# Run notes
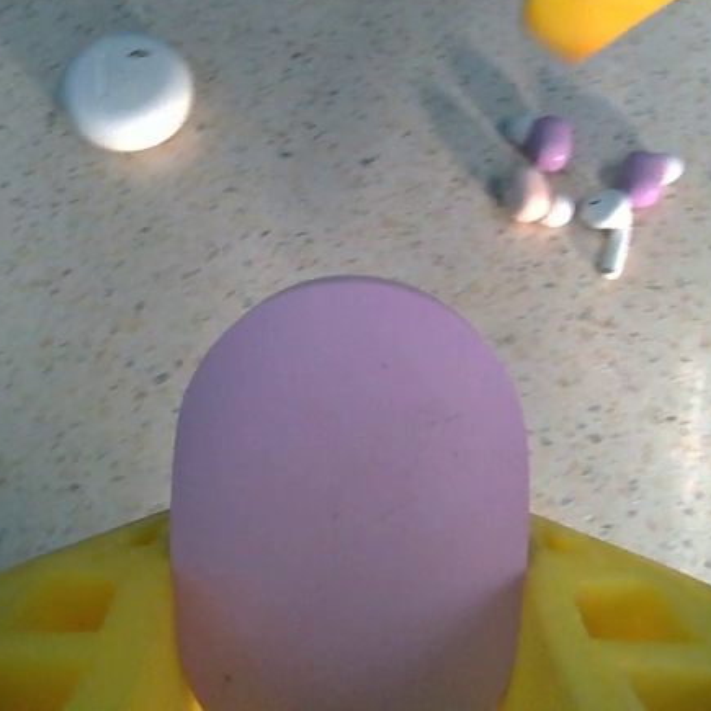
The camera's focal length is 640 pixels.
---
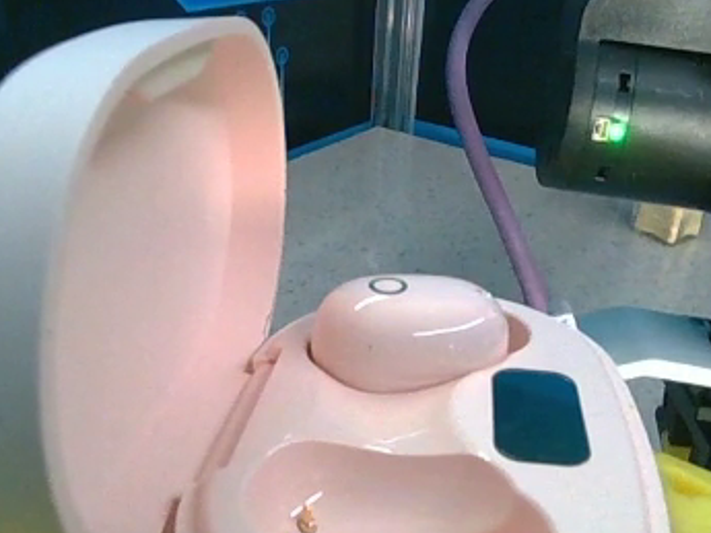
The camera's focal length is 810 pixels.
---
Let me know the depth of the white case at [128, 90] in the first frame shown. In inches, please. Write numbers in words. Nine inches
